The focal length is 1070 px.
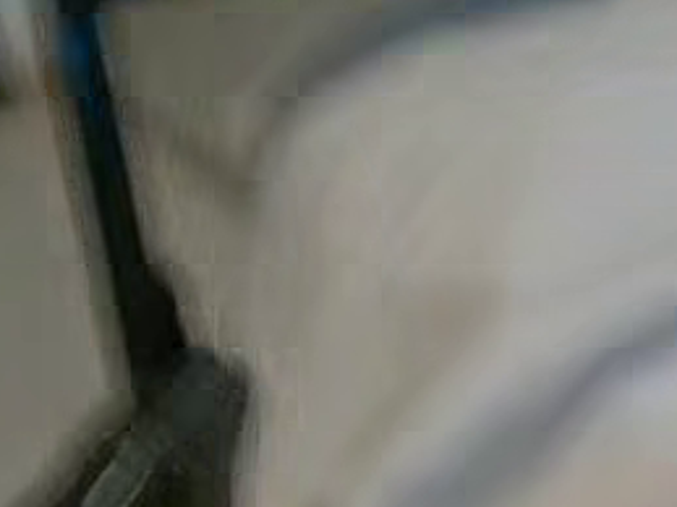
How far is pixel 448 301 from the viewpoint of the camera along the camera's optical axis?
0.629ft

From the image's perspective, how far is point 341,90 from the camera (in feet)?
1.075

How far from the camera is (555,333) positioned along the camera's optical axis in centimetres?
16.4

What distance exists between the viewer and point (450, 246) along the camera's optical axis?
208mm

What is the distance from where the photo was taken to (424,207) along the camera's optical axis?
0.761ft

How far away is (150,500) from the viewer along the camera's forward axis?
86 millimetres

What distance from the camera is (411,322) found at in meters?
0.197

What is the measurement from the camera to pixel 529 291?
0.177m

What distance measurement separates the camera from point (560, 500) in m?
0.151

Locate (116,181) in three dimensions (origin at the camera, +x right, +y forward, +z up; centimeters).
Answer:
(-6.5, 31.9, 2.1)
